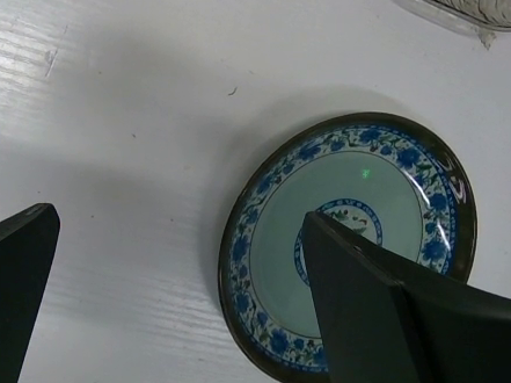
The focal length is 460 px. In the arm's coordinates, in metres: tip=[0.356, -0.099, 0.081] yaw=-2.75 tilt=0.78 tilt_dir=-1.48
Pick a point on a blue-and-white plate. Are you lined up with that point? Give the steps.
Blue-and-white plate: at (379, 173)
Going straight down, the gripper lands at: (142, 181)
Offset right in the image ≈ 0.126 m
Offset up in the image ≈ 0.000 m
Image right, in the arm's axes = (cos(yaw), sin(yaw)) = (cos(-2.75), sin(-2.75)) = (-0.924, -0.382)
Image up, in the arm's axes = (-sin(yaw), cos(yaw)) = (0.382, -0.924)
Move = offset right × image right + offset up × image up = 0.126 × (-0.924, -0.382) + 0.000 × (0.382, -0.924) = (-0.116, -0.048) m
Target = tip + move = (0.356, -0.099) + (-0.116, -0.048) = (0.240, -0.147) m
Distance to move = √((-0.116)² + (-0.048)²) = 0.126 m
Lined up (within 0.02 m)? 0.126 ≥ 0.02, so no
